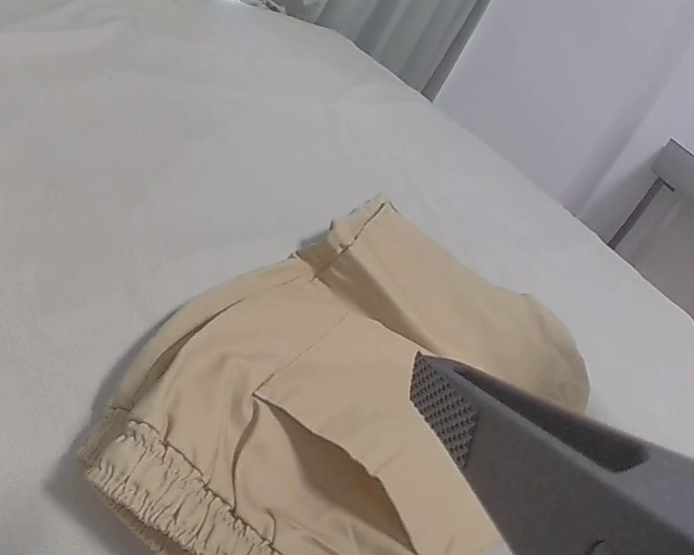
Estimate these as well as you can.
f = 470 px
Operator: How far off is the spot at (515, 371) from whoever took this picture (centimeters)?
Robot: approximately 44.0 centimeters
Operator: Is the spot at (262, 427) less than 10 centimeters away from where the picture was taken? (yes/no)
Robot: no
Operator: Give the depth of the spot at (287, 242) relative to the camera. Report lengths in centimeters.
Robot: approximately 40.7 centimeters
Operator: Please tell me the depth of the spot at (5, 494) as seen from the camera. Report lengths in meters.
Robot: approximately 0.161 meters
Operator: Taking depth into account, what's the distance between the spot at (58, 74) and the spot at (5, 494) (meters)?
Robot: approximately 0.401 meters
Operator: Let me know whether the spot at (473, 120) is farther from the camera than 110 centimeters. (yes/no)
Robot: yes
